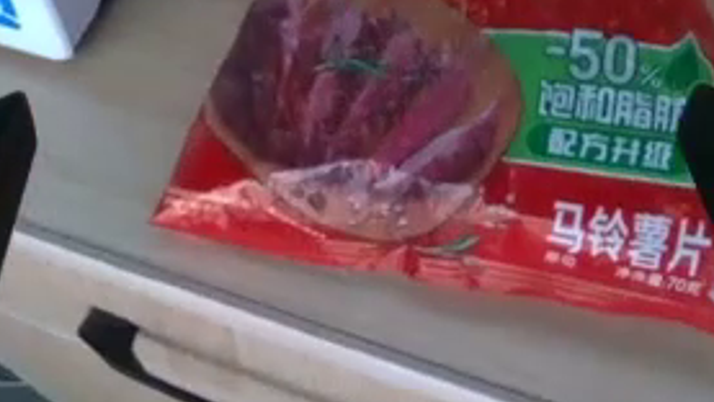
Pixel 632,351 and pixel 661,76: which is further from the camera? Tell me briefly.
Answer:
It's pixel 632,351.
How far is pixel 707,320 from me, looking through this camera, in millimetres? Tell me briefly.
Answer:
Pixel 707,320 sits about 215 mm away.
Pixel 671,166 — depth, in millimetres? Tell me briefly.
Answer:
It's about 204 mm away.
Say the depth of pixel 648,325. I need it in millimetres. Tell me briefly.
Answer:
It's roughly 246 mm from the lens.
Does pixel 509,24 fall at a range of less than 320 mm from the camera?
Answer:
yes
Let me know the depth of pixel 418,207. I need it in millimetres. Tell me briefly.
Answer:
Approximately 220 mm.
